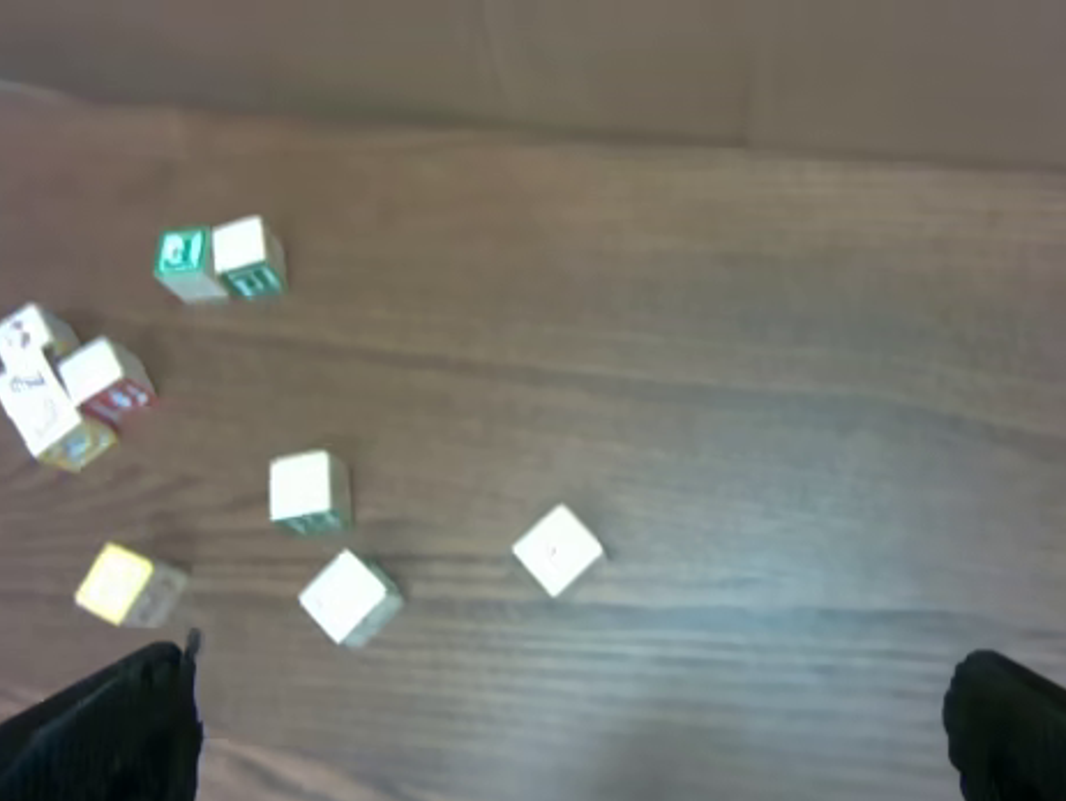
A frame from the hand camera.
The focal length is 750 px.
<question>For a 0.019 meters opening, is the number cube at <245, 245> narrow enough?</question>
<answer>No</answer>
